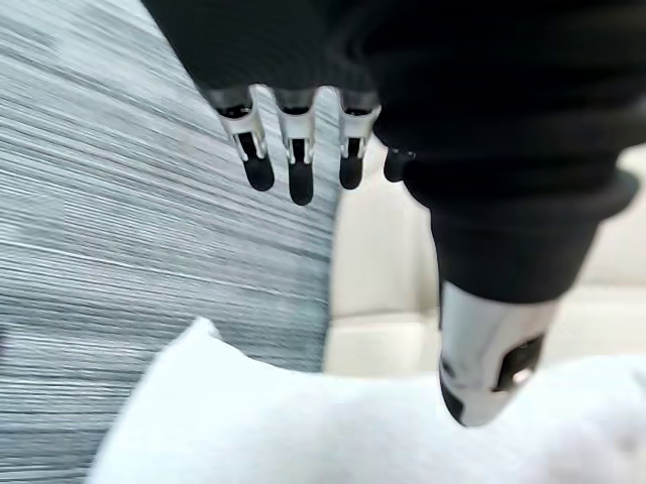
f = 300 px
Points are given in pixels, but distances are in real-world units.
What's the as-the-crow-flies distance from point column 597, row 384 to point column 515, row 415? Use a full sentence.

The 3D distance between point column 597, row 384 and point column 515, row 415 comes to 1.8 inches.

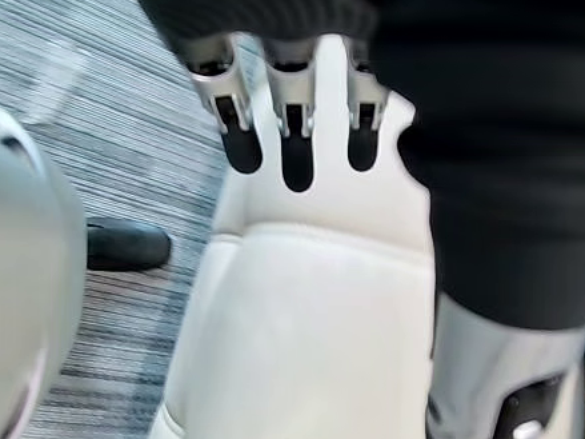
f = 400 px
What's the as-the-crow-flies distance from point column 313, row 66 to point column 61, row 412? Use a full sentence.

The 3D distance between point column 313, row 66 and point column 61, row 412 comes to 20.9 inches.

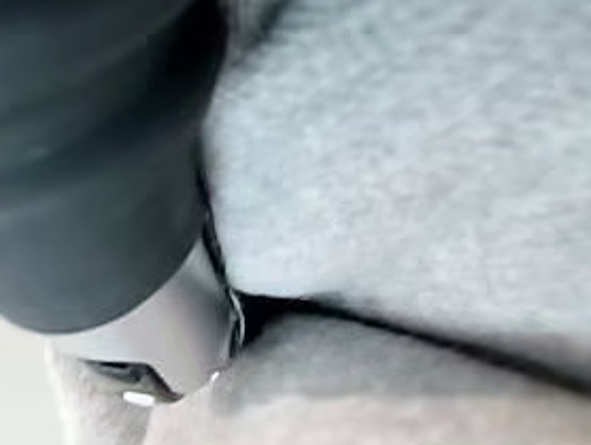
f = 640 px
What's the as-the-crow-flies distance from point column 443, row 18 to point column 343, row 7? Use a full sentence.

The 3D distance between point column 443, row 18 and point column 343, row 7 comes to 0.5 inches.

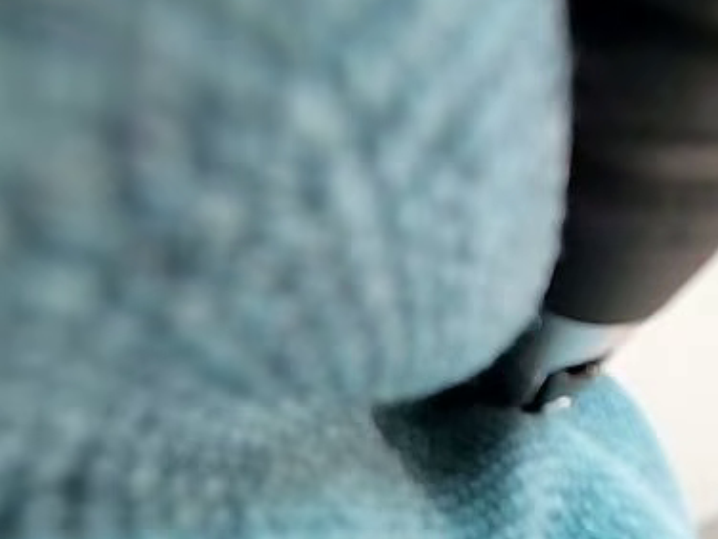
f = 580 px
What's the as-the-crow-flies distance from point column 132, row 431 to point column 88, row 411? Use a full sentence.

The 3D distance between point column 132, row 431 and point column 88, row 411 comes to 0.2 inches.

